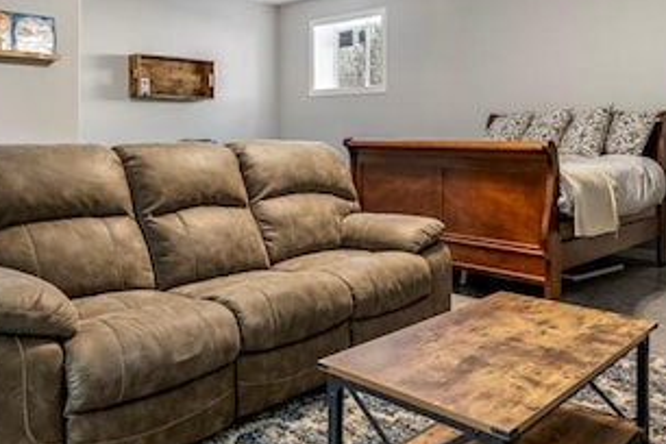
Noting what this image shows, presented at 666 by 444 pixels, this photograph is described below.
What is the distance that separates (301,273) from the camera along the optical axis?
8.14 ft

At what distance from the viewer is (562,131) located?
16.6ft

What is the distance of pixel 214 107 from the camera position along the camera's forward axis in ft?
23.9

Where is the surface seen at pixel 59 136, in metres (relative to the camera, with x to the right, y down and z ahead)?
(-1.94, -0.62, 4.30)

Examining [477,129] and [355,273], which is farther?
[477,129]

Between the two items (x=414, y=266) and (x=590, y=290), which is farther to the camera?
(x=590, y=290)

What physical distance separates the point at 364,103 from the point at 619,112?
284 centimetres

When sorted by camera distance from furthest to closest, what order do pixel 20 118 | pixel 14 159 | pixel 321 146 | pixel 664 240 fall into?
pixel 664 240 → pixel 20 118 → pixel 321 146 → pixel 14 159

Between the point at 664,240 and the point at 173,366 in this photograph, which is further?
the point at 664,240

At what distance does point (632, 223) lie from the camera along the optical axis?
445cm

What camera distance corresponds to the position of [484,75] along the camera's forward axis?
5.87 m

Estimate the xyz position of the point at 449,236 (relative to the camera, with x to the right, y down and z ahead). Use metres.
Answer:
(0.74, 0.07, 4.04)

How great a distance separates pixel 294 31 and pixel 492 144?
465 centimetres

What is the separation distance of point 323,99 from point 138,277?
5312 millimetres

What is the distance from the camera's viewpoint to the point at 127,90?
21.3 feet

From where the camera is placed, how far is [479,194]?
3.86 metres

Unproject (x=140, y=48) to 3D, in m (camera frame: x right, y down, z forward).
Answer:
(-2.11, -1.90, 6.52)

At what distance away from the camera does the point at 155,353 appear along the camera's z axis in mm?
1856

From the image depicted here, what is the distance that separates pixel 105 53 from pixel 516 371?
231 inches

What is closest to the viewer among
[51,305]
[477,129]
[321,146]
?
[51,305]

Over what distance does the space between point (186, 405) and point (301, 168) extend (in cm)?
144

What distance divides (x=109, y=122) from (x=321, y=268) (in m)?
4.62

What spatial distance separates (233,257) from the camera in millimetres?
2684
